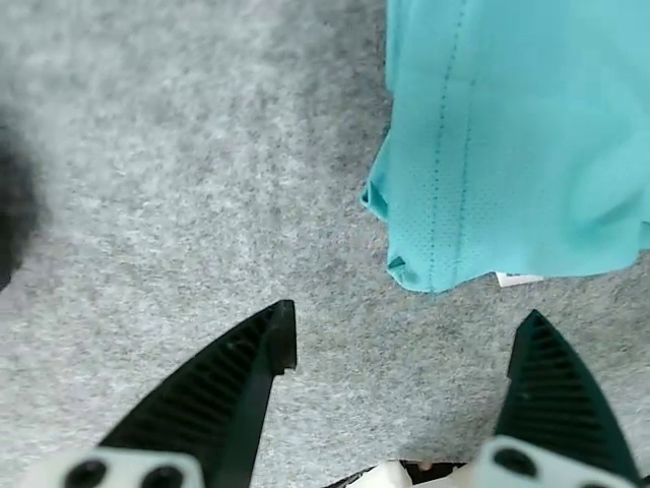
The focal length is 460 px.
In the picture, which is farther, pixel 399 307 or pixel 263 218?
pixel 399 307

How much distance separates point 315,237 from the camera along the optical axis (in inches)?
6.34

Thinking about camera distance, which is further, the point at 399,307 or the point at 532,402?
the point at 399,307

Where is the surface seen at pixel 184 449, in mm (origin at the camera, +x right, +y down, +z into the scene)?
(-22, 36, 80)

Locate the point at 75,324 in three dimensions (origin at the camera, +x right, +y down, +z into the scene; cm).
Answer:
(-9.0, 3.3, 17.5)

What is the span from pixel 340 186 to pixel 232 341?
6.4 cm

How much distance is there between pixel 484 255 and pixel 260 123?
73 mm

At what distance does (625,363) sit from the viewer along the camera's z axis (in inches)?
8.88

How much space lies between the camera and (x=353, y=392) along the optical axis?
0.217m

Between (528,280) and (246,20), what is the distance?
0.140 meters

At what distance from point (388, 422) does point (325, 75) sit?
17.7cm

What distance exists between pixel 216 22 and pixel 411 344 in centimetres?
14.7

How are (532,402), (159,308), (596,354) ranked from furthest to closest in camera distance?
1. (596,354)
2. (159,308)
3. (532,402)

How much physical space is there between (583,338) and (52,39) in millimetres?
230

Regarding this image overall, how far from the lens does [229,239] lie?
0.158m

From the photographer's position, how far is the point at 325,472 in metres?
0.257

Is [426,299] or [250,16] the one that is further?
[426,299]

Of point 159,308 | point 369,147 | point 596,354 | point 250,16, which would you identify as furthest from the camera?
point 596,354

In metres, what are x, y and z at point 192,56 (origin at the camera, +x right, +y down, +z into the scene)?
(-0.032, -0.048, 0.121)

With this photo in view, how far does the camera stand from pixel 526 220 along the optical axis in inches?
4.83

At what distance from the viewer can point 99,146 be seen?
13.5 cm

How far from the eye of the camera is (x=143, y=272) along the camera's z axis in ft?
0.538

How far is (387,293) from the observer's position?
18.1cm
